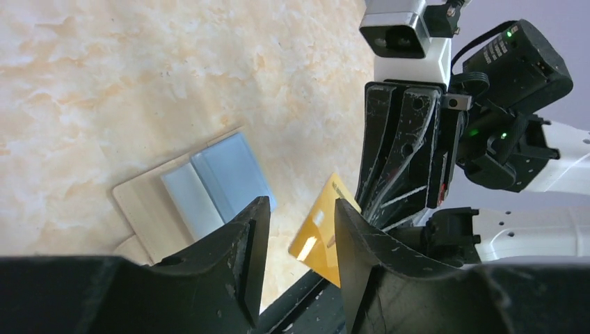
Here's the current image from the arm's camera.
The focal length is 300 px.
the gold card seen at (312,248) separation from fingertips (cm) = 3.9
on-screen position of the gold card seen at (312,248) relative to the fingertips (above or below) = below
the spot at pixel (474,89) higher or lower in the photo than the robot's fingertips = higher
